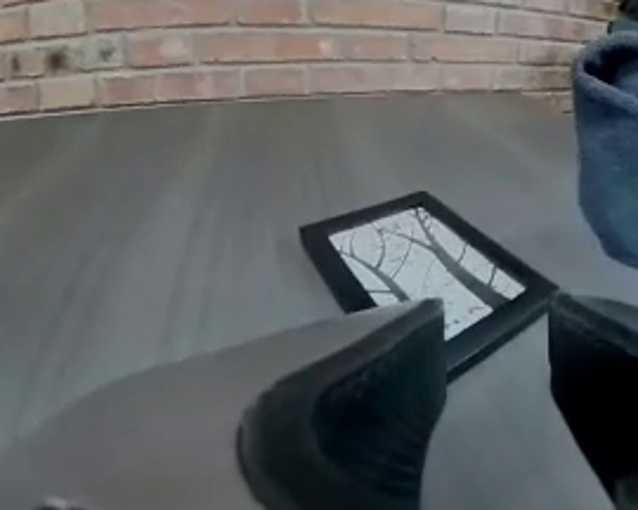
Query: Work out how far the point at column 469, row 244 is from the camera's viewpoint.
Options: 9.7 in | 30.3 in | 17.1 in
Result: 9.7 in
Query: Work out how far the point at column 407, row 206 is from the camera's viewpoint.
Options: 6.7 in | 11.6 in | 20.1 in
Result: 11.6 in
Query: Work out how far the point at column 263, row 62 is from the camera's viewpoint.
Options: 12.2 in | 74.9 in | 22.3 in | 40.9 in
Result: 22.3 in
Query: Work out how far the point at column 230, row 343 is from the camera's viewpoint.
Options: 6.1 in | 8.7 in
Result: 8.7 in
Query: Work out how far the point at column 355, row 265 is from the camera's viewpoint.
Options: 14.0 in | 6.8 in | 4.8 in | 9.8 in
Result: 9.8 in
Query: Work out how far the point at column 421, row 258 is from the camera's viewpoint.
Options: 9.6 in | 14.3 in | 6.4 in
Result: 9.6 in
